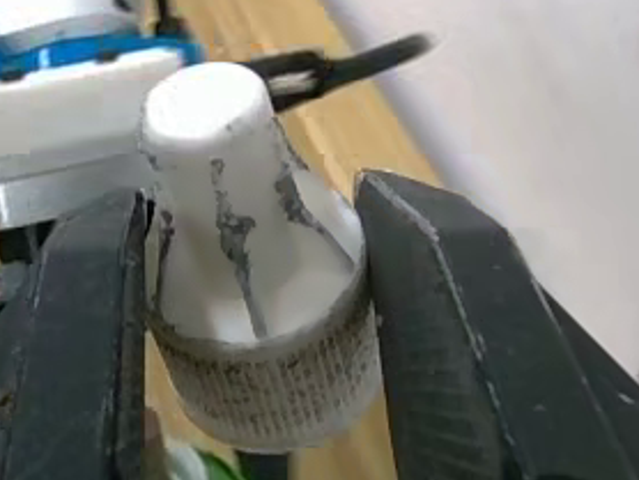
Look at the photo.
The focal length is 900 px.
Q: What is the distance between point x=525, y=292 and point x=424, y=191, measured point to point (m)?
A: 0.021
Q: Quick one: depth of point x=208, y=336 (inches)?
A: 3.8
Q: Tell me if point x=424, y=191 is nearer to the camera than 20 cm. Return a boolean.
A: true
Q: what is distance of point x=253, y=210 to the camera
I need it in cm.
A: 9.3
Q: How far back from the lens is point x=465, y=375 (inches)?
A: 2.9
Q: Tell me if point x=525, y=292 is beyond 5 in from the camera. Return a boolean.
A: false
